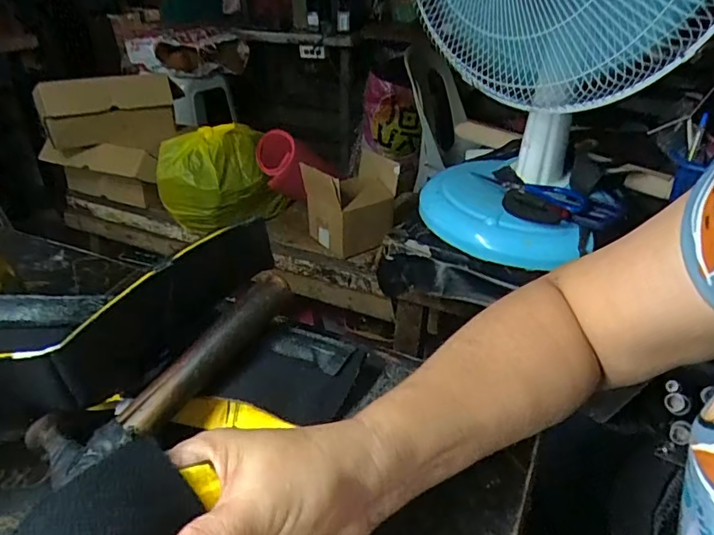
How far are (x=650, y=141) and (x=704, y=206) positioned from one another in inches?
24.61

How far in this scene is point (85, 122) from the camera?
1154mm

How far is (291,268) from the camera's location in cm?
104.5

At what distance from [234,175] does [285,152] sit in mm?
117

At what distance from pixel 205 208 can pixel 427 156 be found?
918 millimetres

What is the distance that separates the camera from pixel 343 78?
2084 millimetres

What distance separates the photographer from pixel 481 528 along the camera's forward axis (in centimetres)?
28.2

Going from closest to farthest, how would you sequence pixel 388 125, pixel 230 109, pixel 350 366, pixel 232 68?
pixel 350 366 → pixel 388 125 → pixel 232 68 → pixel 230 109

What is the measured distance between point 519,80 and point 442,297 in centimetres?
28.2

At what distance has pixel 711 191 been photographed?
251 millimetres

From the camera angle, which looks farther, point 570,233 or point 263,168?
point 263,168

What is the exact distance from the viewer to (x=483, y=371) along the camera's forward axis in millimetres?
293

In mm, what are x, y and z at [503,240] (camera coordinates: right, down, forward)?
(192, -35, 665)

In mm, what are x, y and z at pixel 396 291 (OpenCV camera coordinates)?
(59, 36, 752)

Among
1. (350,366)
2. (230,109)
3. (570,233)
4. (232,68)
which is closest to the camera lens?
(350,366)

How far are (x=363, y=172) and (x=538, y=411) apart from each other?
2.556 feet

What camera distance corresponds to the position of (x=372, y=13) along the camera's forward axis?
188.0 cm

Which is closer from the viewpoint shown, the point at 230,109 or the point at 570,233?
the point at 570,233

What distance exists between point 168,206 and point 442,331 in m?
0.619

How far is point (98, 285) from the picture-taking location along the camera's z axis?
48.8cm

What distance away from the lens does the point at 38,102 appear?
3.672 ft

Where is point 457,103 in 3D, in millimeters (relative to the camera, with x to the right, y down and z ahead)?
(335, -547, 1696)

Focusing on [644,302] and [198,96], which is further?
[198,96]
